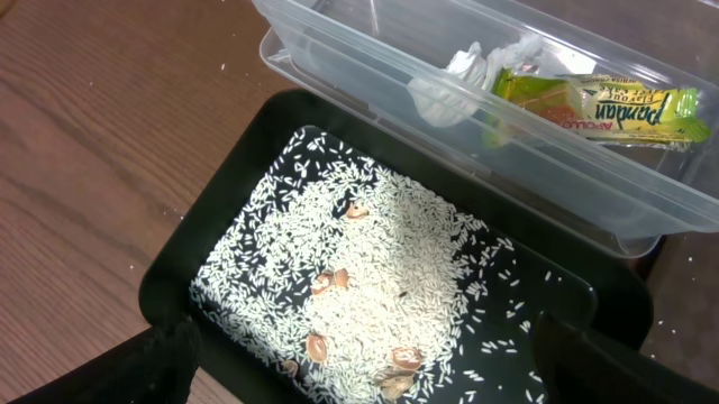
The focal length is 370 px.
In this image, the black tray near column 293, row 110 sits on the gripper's left.
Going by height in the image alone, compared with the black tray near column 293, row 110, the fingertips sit lower.
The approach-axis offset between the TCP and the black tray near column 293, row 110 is 20.3 cm.
